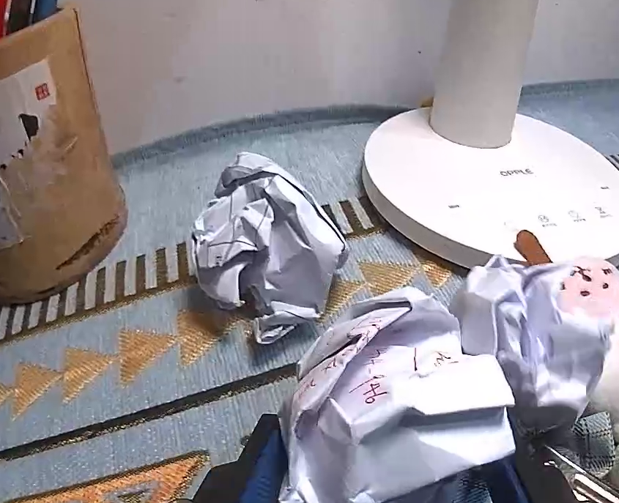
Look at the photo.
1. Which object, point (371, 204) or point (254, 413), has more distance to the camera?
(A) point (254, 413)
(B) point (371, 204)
(B)
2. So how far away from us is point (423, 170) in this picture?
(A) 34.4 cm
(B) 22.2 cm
(B)
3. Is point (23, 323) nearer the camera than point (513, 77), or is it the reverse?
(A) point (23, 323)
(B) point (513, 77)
(A)
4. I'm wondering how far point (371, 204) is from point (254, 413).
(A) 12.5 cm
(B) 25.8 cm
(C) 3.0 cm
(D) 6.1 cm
(A)
